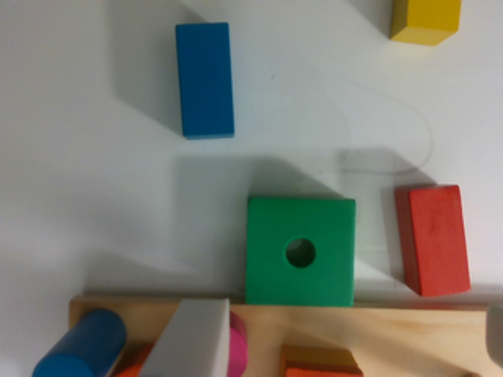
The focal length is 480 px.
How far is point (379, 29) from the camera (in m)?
0.291
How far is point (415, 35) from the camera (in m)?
0.276
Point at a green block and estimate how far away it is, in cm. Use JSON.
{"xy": [323, 280], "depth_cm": 26.6}
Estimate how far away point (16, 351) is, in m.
0.295
